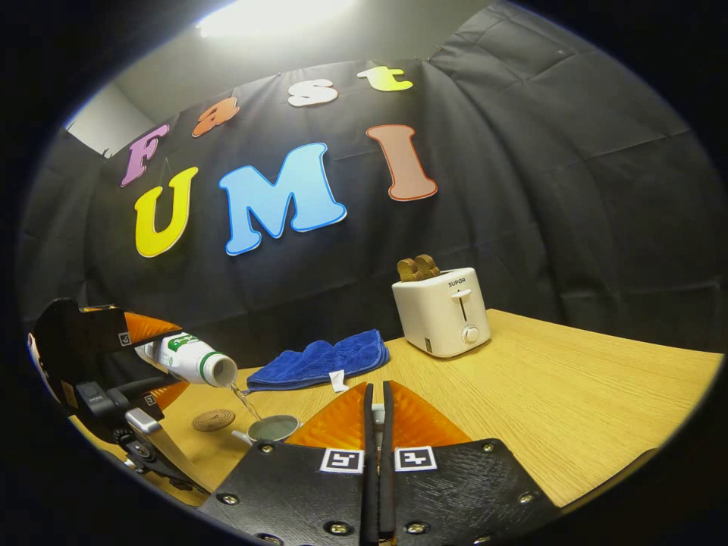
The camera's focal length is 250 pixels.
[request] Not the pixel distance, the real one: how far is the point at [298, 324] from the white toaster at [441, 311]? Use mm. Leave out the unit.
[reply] 407
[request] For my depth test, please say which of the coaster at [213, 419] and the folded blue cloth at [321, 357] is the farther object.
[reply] folded blue cloth
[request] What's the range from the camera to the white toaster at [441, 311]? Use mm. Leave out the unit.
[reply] 387
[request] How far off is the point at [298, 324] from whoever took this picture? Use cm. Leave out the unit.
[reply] 63.4
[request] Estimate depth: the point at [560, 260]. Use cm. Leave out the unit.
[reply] 45.0
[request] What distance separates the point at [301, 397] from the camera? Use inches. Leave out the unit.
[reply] 14.3
